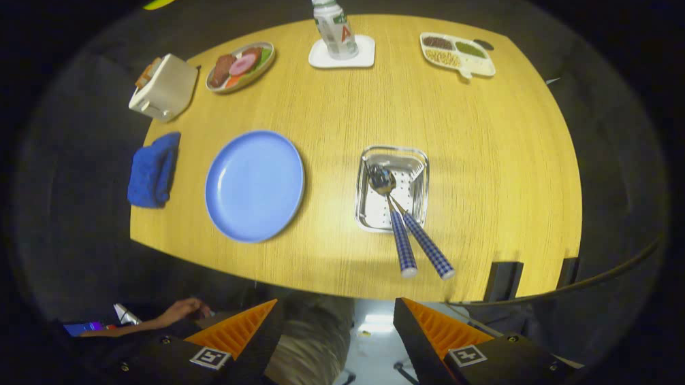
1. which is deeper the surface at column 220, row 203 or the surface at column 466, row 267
surface at column 220, row 203
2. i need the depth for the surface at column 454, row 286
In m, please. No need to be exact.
0.28
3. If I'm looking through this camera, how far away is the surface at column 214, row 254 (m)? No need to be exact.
0.38
